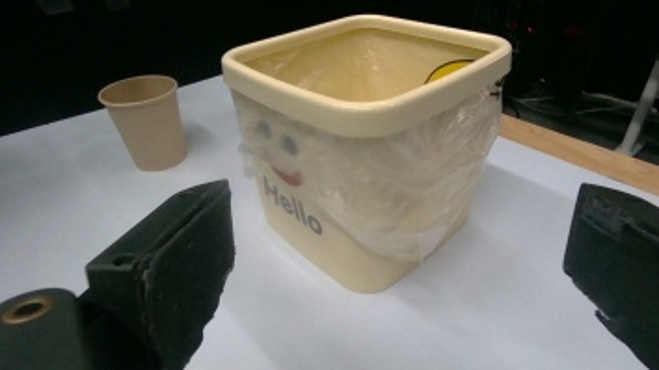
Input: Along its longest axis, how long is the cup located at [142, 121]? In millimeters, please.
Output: 102 millimeters
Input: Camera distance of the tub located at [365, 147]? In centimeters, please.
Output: 21.2 centimeters
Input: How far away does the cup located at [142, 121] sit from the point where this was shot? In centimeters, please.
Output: 38.9 centimeters
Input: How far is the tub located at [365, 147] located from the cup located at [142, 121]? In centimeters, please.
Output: 28.0 centimeters
